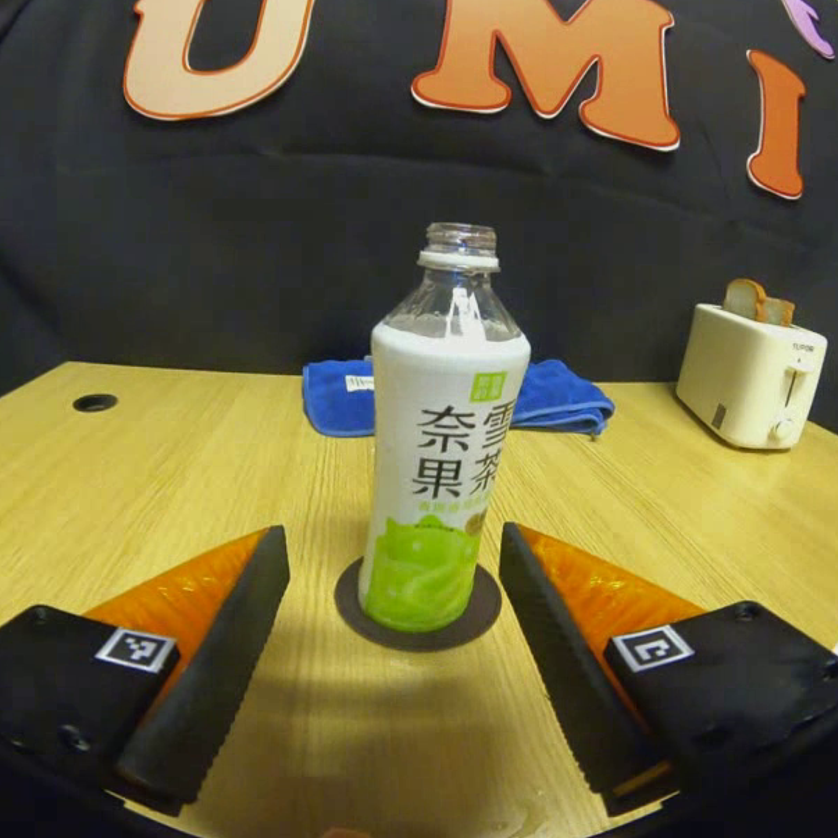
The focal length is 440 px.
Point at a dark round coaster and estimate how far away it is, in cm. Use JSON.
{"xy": [480, 616], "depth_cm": 21.3}
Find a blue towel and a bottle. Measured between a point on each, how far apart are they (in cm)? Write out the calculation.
Blue towel: at (560, 403), depth ≈ 49.5 cm
Bottle: at (449, 341), depth ≈ 14.9 cm
Gap in the image plane ≈ 19.3 cm
Depth gap = 49.5 − 14.9 = 34.6 cm
Total distance = √(gap in the image plane² + depth gap²) = √(19.3² + 34.6²) = 39.6 cm
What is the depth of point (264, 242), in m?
0.544
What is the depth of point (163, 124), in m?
0.465
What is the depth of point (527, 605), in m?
0.112
